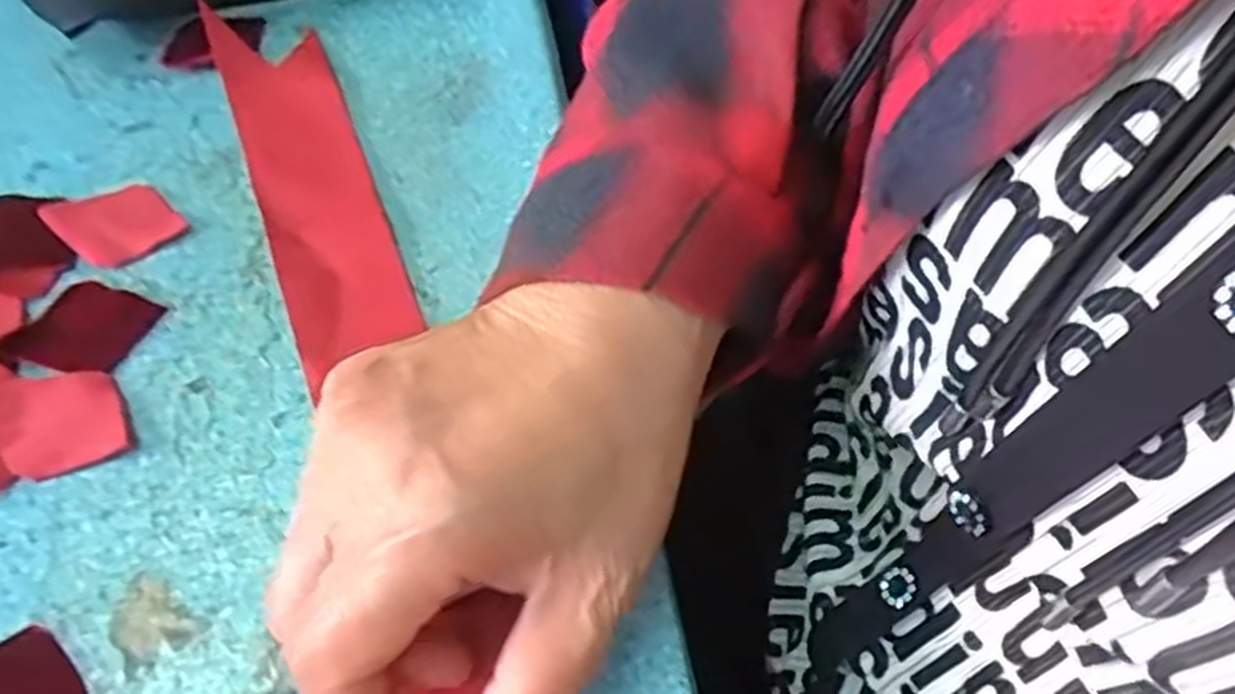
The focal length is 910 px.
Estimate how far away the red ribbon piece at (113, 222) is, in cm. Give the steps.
Opposite edges: (59, 239), (181, 215)
True size ≈ 4.2 cm
Apparent size = √((181 − 59)² + (239 − 215)²) = 124 px
Distance from the camera = focal length × true size ÷ apparent size = 910 × 4.2 ÷ 124 = 30.8 cm
